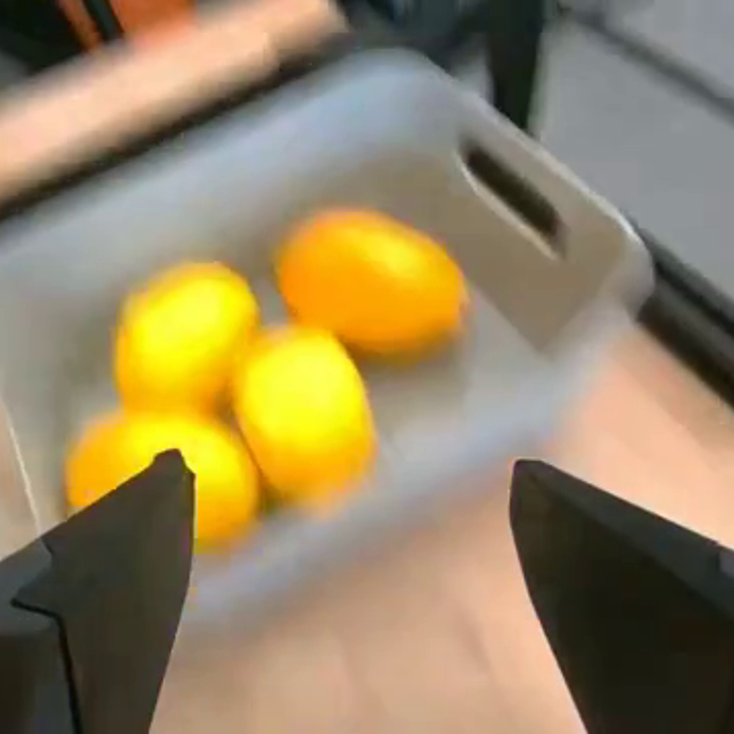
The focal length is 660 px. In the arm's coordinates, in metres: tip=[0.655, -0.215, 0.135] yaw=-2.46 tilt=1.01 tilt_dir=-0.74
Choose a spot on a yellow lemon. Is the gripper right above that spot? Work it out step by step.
Yellow lemon: pixel (188, 319)
Spot straight below the gripper: (421, 660)
Error right in the picture ~ -0.068 m
Error up in the picture ~ 0.105 m
Picture right, in the arm's axes = (cos(yaw), sin(yaw)) = (cos(-2.46), sin(-2.46)) = (-0.777, -0.630)
Picture up, in the arm's axes = (-sin(yaw), cos(yaw)) = (0.630, -0.777)
Move = error right * picture right + error up * picture up = -0.068 * (-0.777, -0.630) + 0.105 * (0.630, -0.777) = (0.119, -0.039) m
Target = tip + move = (0.655, -0.215) + (0.119, -0.039) = (0.774, -0.254) m
Length of the move = sqrt(0.119**2 + (-0.039)**2) = 0.125 m
Lined up (within 0.02 m)? 0.125 >= 0.02, so no
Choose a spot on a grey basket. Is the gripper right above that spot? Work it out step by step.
Grey basket: pixel (361, 139)
Spot straight below the gripper: (421, 660)
Error right in the picture ~ 0.000 m
Error up in the picture ~ 0.182 m
Picture right, in the arm's axes = (cos(yaw), sin(yaw)) = (cos(-2.46), sin(-2.46)) = (-0.777, -0.630)
Picture up, in the arm's axes = (-sin(yaw), cos(yaw)) = (0.630, -0.777)
Move = error right * picture right + error up * picture up = 0.000 * (-0.777, -0.630) + 0.182 * (0.630, -0.777) = (0.115, -0.141) m
Target = tip + move = (0.655, -0.215) + (0.115, -0.141) = (0.770, -0.356) m
Length of the move = sqrt(0.115**2 + (-0.141)**2) = 0.182 m
Lined up (within 0.02 m)? 0.182 >= 0.02, so no
